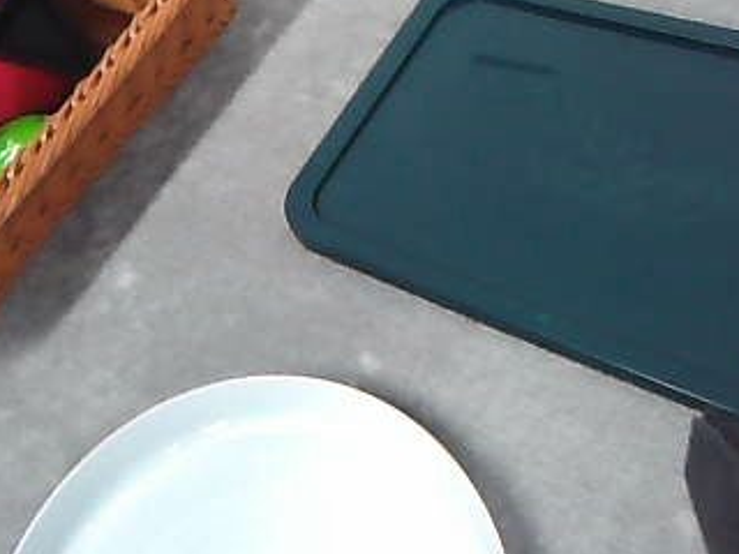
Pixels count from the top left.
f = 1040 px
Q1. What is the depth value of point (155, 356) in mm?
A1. 431 mm from the camera.

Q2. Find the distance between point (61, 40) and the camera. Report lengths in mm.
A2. Its depth is about 460 mm.

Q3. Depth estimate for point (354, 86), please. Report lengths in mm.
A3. It's 480 mm away.

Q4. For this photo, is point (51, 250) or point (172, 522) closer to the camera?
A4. Point (172, 522) is the nearer one.

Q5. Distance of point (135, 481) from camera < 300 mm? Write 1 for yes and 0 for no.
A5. 0

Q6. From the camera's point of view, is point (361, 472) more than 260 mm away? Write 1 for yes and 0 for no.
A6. 1

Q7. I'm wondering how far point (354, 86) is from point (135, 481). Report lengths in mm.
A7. 203 mm or so.

